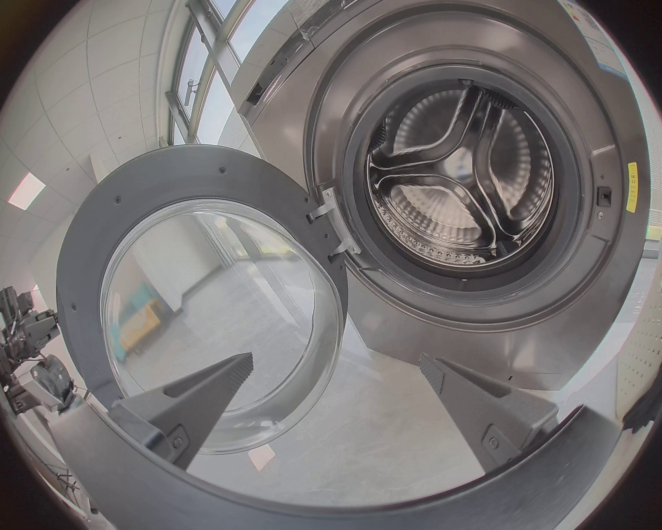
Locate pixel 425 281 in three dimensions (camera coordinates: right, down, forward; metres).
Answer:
(0.162, 0.027, 0.286)

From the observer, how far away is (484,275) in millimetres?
235

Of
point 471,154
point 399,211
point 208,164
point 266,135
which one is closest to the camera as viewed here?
point 208,164

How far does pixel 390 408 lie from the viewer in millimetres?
393

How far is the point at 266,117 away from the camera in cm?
24.4

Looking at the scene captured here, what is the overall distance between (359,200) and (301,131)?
0.463 feet

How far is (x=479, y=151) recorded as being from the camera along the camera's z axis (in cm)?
29.0

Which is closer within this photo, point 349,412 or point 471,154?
point 471,154

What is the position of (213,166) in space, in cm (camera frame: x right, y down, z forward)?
(-13.8, -11.5, 16.9)

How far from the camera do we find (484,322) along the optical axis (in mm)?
232

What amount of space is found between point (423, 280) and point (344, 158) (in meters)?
0.233

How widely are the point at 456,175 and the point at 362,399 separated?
0.661 metres

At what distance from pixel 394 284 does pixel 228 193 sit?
0.971ft

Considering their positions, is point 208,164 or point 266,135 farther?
point 266,135

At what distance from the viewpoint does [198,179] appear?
158 mm

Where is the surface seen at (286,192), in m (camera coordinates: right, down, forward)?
(-0.065, -0.104, 0.241)

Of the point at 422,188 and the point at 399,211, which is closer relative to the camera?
the point at 422,188

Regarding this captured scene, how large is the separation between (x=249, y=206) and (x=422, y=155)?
442 millimetres

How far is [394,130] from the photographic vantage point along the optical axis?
40.8 centimetres

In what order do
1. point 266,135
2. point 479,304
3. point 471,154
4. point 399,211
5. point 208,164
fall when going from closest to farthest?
point 208,164, point 479,304, point 266,135, point 471,154, point 399,211

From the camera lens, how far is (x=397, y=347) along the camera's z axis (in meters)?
0.437

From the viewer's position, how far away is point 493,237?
0.376 meters

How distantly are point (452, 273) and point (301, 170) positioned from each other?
0.319 meters
